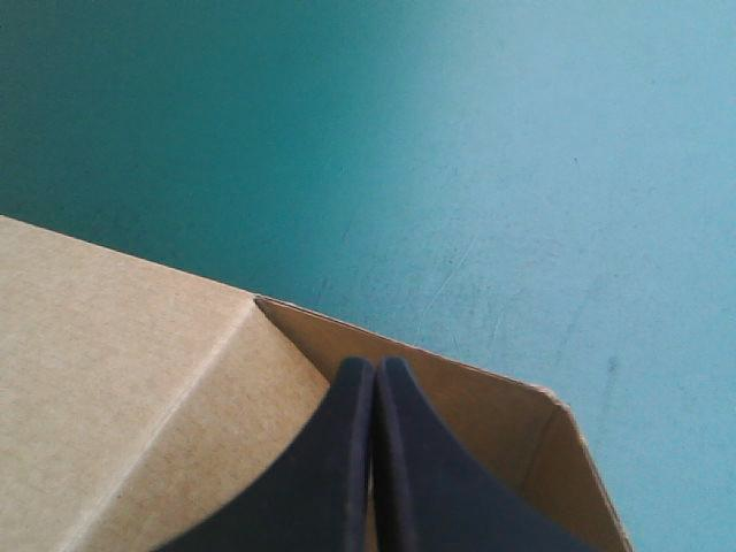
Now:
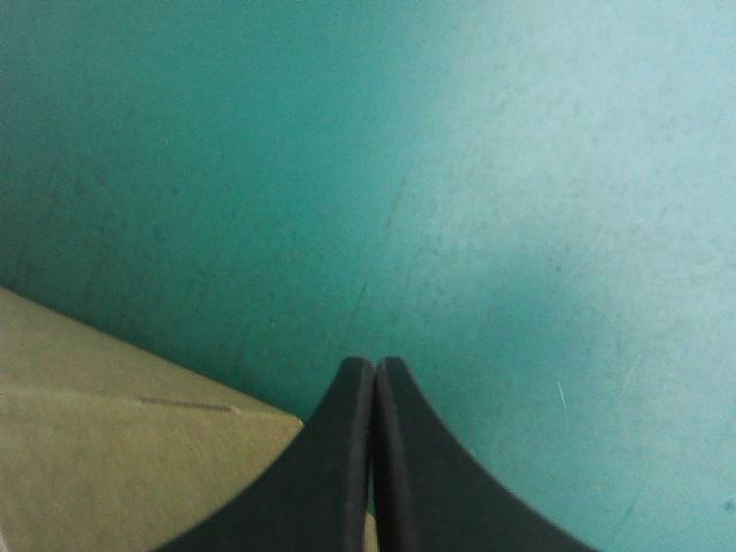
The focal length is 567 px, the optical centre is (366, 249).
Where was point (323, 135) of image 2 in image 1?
[301, 188]
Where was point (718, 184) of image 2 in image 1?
[537, 211]
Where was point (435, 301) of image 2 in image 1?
[373, 287]
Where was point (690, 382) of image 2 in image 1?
[533, 325]
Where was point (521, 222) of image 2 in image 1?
[427, 236]
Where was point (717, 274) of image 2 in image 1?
[541, 260]
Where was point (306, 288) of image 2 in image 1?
[283, 283]
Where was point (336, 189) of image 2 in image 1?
[308, 220]
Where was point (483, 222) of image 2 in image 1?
[404, 237]
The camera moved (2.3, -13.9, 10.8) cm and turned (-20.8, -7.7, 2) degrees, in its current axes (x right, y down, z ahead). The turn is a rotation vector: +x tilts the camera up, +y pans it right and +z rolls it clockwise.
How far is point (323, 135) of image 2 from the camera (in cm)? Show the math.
In image 1: (301, 188)
Lens distortion: small
Without the rotation = (301, 188) rotated by (20.8, 7.7, -2) degrees = (369, -37)
Disparity in y = -37 − 135 = -172 px
Pixels from centre = -37 − 249 = -286 px
Depth = (focal length × move down − pixels from centre × move ahead) ÷ disparity = (567 × (-13.9) − (-286) × 10.8) ÷ (-172) = (-7881.3 − (-3088.8)) ÷ (-172) = -4792.5 ÷ (-172) = 27.9 cm
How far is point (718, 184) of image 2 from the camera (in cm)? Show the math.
In image 1: (537, 211)
Lens distortion: small
Without the rotation = (537, 211) rotated by (20.8, 7.7, -2) degrees = (642, -29)
Disparity in y = -29 − 184 = -213 px
Pixels from centre = -29 − 249 = -278 px
Depth = (focal length × move down − pixels from centre × move ahead) ÷ disparity = (567 × (-13.9) − (-278) × 10.8) ÷ (-213) = (-7881.3 − (-3002.4)) ÷ (-213) = -4878.9 ÷ (-213) = 22.9 cm
